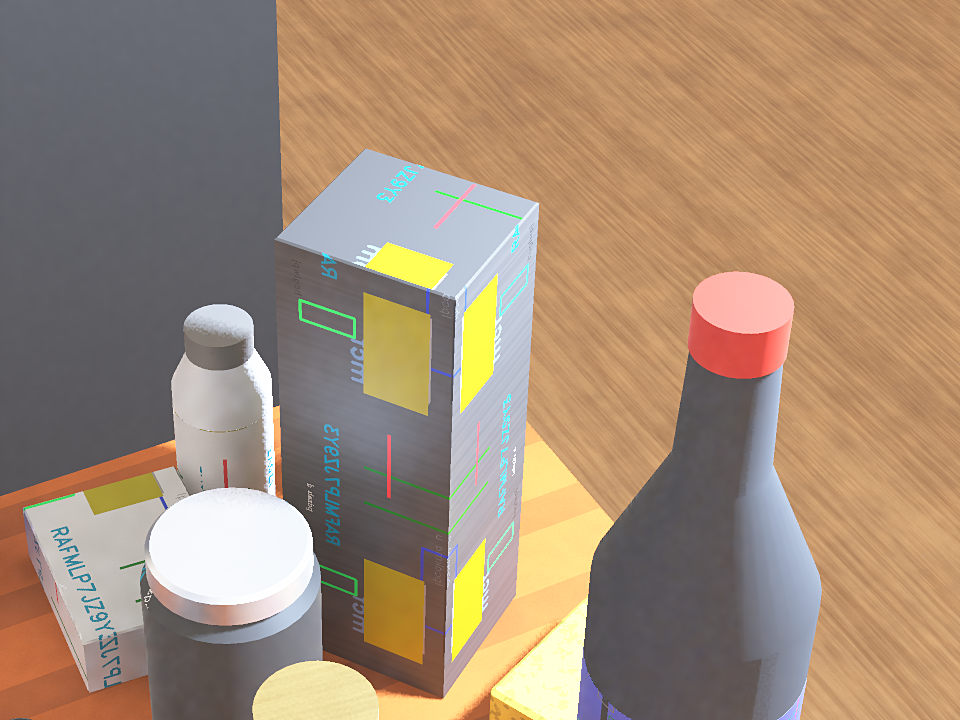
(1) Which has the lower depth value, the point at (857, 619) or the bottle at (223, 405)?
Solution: The bottle at (223, 405).
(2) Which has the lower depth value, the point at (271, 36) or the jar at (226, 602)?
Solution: The jar at (226, 602).
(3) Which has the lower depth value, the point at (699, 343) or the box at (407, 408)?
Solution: The point at (699, 343).
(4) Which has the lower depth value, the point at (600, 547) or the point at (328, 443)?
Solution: The point at (600, 547).
